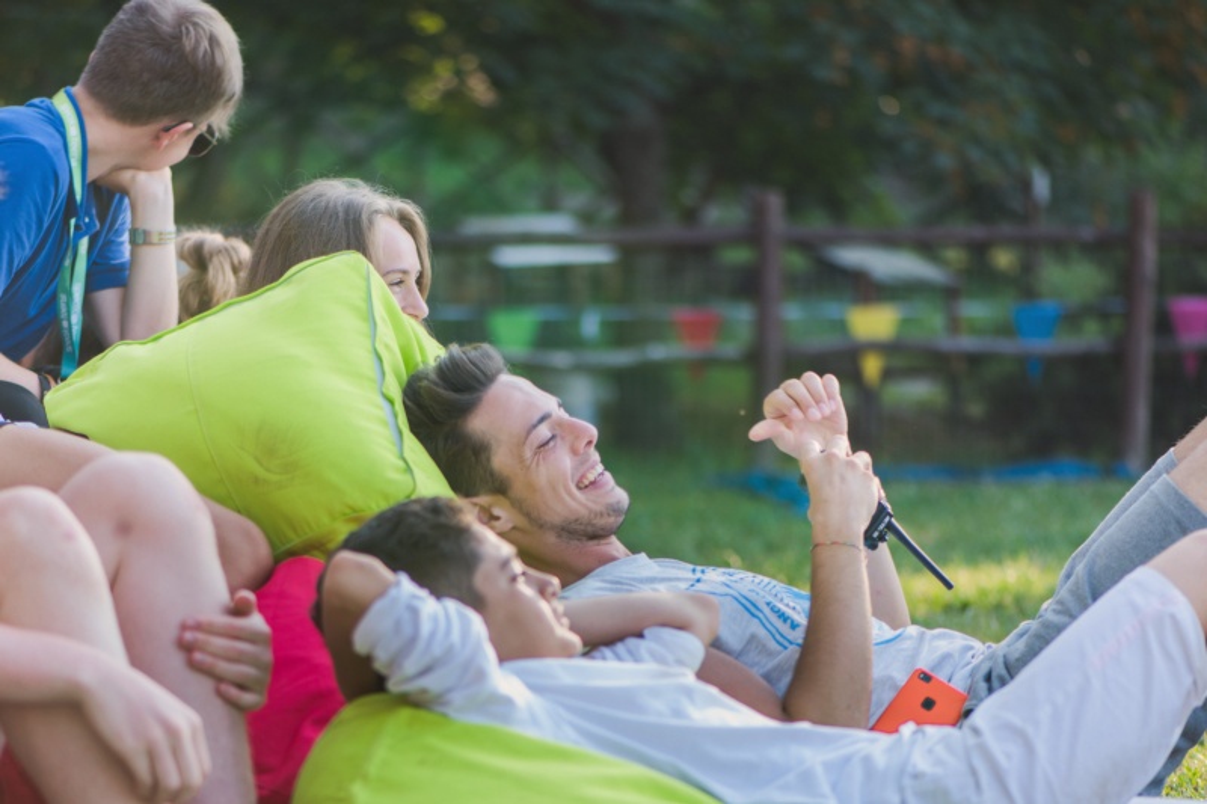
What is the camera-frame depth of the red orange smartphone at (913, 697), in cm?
516.8
